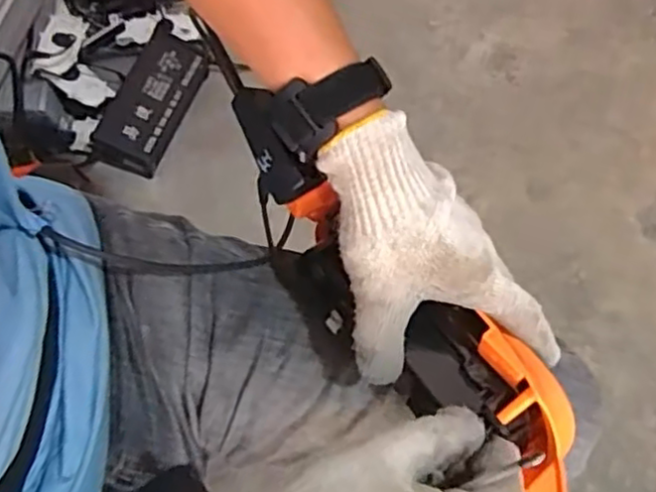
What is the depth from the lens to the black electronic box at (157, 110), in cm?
103.5
